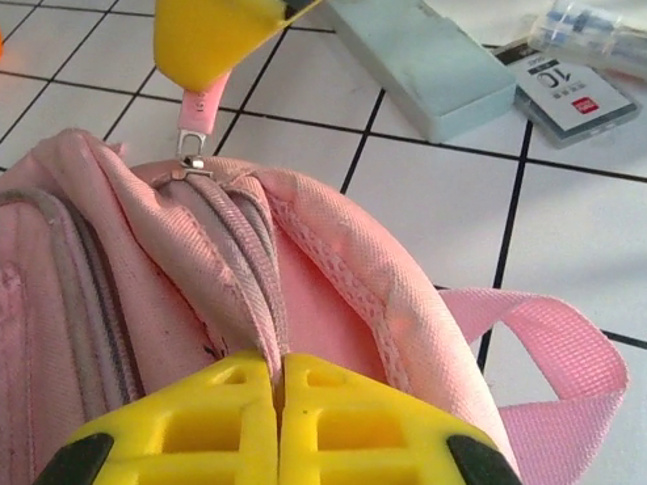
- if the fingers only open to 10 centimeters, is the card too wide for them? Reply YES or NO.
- NO
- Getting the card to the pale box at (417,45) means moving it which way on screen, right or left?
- left
